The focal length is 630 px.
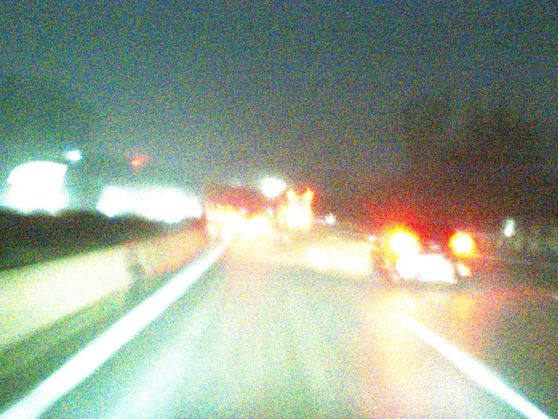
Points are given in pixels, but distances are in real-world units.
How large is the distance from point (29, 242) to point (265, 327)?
13.2ft

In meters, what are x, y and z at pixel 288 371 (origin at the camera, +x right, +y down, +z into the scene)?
(0.10, 1.51, 6.10)

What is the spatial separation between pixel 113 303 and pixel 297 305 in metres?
3.19

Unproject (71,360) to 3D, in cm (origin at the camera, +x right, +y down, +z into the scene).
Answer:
(-212, 147, 640)

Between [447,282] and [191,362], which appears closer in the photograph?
[191,362]

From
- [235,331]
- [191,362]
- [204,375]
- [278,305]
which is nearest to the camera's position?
[204,375]

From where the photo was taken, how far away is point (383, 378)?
591 cm

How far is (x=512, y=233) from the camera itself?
108ft

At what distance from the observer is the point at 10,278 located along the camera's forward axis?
7.67 m

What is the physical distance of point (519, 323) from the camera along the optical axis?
8.87 m

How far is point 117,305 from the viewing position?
34.6 feet

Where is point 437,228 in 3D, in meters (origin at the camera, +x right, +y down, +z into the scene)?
(3.14, 0.36, 12.40)

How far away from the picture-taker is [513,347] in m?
7.29

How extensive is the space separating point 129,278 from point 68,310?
417cm

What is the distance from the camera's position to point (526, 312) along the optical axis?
9.97m

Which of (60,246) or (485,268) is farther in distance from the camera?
(485,268)

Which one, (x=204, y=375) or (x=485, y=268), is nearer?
(x=204, y=375)

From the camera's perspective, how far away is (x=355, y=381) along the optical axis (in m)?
5.72

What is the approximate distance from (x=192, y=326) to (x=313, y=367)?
97.4 inches

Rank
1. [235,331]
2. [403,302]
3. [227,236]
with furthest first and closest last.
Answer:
[227,236], [403,302], [235,331]

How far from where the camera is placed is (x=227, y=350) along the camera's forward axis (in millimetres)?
7053

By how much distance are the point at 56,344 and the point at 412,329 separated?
14.7ft

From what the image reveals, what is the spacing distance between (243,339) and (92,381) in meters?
2.34
